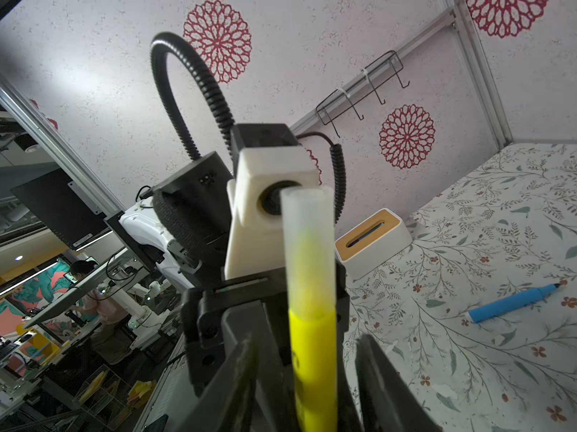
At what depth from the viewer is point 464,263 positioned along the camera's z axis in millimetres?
430

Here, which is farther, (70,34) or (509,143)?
(509,143)

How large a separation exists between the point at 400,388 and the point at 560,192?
1.959ft

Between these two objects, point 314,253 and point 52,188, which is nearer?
point 314,253

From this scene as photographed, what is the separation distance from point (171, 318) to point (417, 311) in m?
1.17

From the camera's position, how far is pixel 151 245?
43.2 cm

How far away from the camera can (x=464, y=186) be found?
60.3 cm

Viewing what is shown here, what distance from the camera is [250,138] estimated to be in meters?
0.11

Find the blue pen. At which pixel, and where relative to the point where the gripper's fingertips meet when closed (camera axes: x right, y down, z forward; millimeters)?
[514, 302], offset (314, 67, 224)

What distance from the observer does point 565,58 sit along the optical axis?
0.44 metres

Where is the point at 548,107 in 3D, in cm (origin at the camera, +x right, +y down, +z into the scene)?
(62.1, -24.3, 51.9)

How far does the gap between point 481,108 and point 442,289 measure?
0.57m

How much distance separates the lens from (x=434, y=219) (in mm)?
581

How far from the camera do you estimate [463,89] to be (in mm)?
648

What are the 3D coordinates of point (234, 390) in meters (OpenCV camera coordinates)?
(-0.014, 0.045, 0.069)

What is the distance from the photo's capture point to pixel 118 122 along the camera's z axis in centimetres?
65.9

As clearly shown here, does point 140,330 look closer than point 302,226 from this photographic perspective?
No

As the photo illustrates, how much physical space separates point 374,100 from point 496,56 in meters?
0.31
